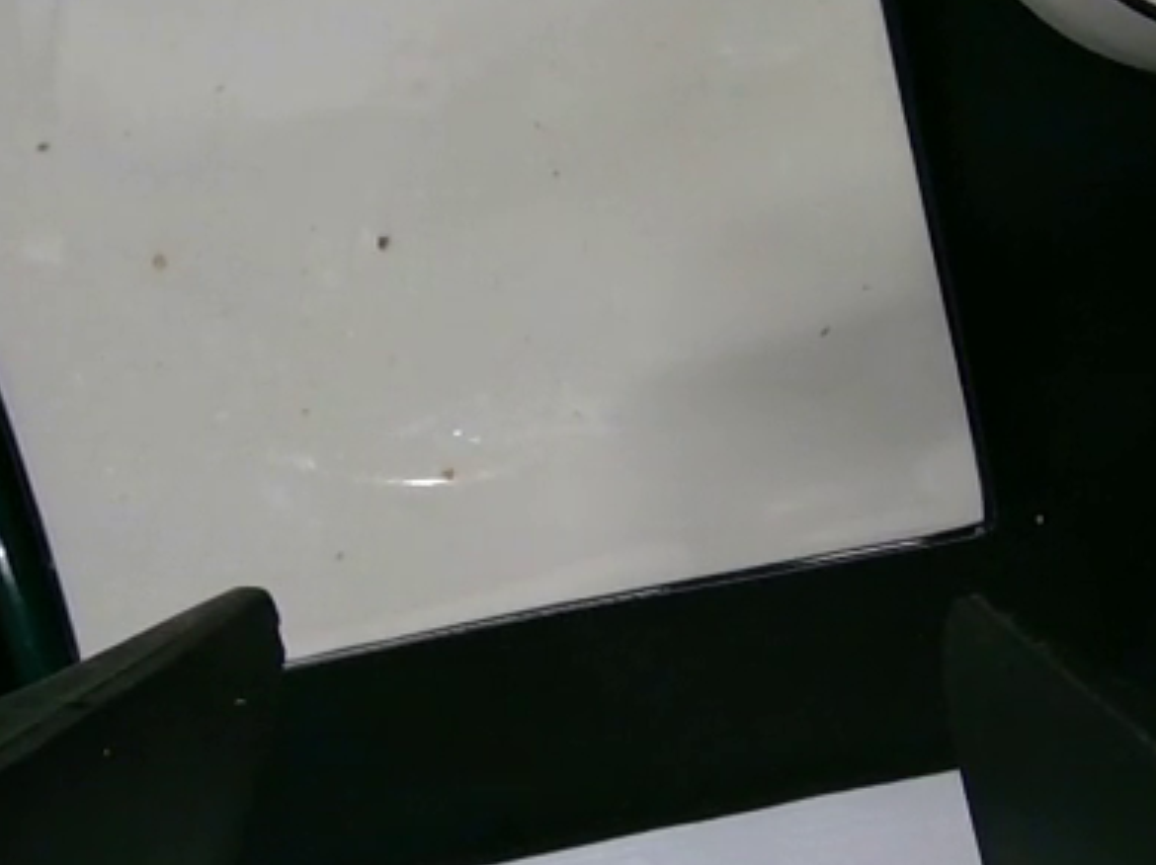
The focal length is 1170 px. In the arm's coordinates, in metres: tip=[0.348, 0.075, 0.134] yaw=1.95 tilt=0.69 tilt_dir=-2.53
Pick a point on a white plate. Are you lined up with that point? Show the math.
White plate: pixel (220, 28)
Where the gripper would land, going straight down: (716, 470)
Gap right in the image ≈ -0.107 m
Gap up in the image ≈ 0.092 m
Image right, in the arm's axes = (cos(yaw), sin(yaw)) = (cos(1.95), sin(1.95)) = (-0.370, 0.929)
Image up, in the arm's axes = (-sin(yaw), cos(yaw)) = (-0.929, -0.370)
Move = gap right × image right + gap up × image up = -0.107 × (-0.370, 0.929) + 0.092 × (-0.929, -0.370) = (-0.046, -0.133) m
Goal = tip + move = (0.348, 0.075) + (-0.046, -0.133) = (0.302, -0.058) m
Distance to move = √((-0.046)² + (-0.133)²) = 0.141 m
Lined up (within 0.02 m)? 0.141 ≥ 0.02, so no
